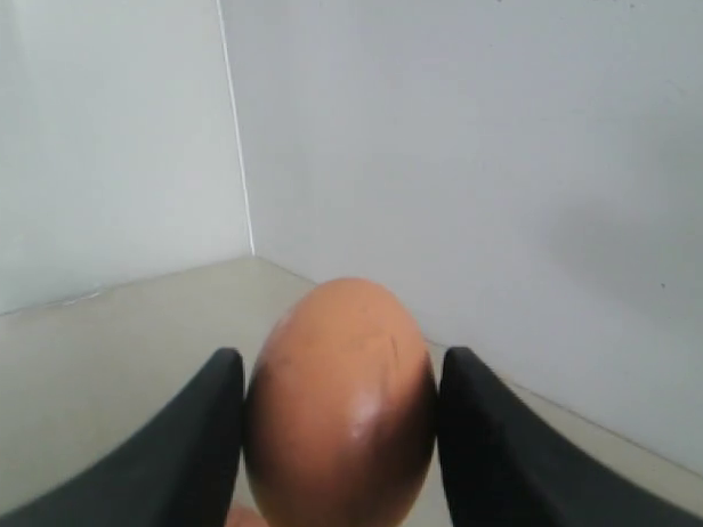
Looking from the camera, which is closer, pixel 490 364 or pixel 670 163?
pixel 670 163

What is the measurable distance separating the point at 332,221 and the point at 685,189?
0.41 meters

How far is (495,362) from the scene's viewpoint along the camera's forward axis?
50.5cm

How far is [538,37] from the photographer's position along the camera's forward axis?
0.37 metres

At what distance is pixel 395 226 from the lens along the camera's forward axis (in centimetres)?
57.1

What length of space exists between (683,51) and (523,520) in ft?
1.04

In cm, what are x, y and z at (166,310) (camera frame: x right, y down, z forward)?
(-23.3, 5.9, 71.2)

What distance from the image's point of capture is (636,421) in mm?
399

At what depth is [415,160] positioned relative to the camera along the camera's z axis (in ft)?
1.69

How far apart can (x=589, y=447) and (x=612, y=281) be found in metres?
0.12

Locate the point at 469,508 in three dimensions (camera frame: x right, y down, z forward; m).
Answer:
(0.020, 0.042, 0.099)

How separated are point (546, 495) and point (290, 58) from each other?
25.53 inches

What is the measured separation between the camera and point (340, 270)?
0.69 meters

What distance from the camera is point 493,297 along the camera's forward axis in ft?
1.58

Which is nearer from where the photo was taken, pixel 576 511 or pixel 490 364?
pixel 576 511

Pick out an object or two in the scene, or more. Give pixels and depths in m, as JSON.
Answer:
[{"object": "egg", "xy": [339, 405], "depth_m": 0.104}]

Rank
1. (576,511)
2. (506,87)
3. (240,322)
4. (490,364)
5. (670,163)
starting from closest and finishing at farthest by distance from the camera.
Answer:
(576,511) < (670,163) < (506,87) < (490,364) < (240,322)

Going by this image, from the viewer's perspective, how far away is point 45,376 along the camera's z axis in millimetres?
566
